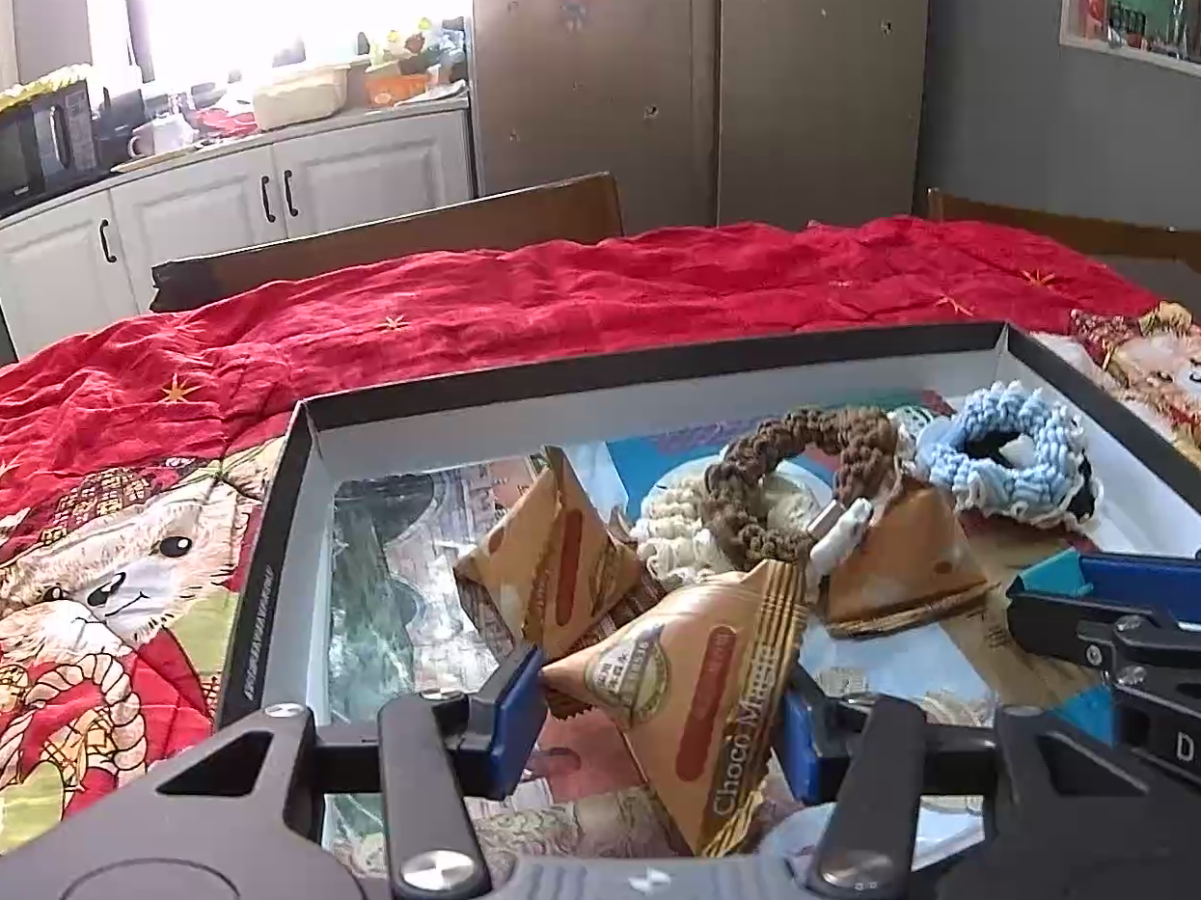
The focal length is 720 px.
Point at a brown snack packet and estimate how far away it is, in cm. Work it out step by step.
Location: (690, 680)
Edge pixels: (636, 761), (805, 610)
Size in the image = sqrt((805 - 636)^2 + (761 - 610)^2) = 227 px
Real size ≈ 4.3 cm
Distance = focal length * real size / size in the image = 720 * 4.3 / 227 = 13.6 cm
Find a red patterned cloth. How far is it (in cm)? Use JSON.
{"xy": [73, 519], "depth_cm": 25.1}
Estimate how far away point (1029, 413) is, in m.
0.239
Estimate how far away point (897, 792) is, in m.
0.074
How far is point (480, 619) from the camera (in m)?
0.208
